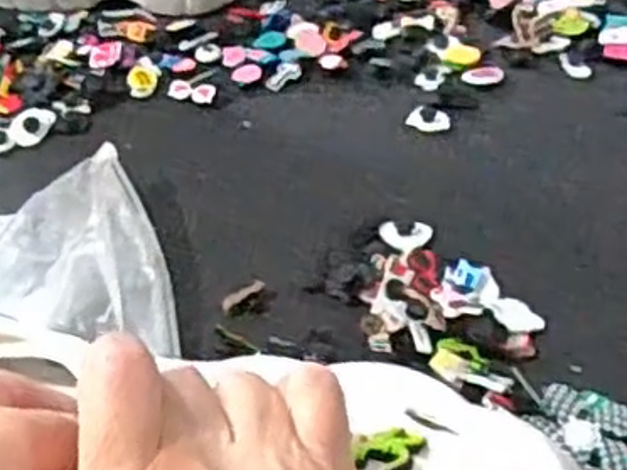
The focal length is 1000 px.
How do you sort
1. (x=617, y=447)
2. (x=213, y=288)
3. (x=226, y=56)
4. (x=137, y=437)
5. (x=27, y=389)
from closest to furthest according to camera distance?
(x=137, y=437)
(x=27, y=389)
(x=617, y=447)
(x=213, y=288)
(x=226, y=56)

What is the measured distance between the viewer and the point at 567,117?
663mm

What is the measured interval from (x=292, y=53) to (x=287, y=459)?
498mm

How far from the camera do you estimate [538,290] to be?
1.792 ft

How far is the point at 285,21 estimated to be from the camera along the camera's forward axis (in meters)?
0.76

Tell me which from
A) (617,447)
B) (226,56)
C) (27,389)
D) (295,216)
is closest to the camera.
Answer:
(27,389)

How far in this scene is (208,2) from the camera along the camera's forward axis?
774 millimetres

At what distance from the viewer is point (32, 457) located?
0.813 ft

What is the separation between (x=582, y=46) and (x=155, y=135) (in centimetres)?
31.4

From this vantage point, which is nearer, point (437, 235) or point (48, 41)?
point (437, 235)

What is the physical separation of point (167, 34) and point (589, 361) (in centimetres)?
39.6

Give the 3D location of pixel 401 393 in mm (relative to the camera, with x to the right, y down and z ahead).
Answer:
(28, 52, 346)

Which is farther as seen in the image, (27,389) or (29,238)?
(29,238)

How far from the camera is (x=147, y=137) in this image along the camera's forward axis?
64.3 centimetres

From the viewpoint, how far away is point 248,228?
578mm

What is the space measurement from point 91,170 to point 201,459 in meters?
0.33

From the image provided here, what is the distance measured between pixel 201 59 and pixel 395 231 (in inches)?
8.85

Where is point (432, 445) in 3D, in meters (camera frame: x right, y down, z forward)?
(0.034, 0.063, 0.313)

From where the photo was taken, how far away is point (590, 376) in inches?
19.53

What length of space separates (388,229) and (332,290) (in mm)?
61

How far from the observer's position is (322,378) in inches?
11.08

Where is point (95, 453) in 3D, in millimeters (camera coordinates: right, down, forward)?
(-54, 54, 244)
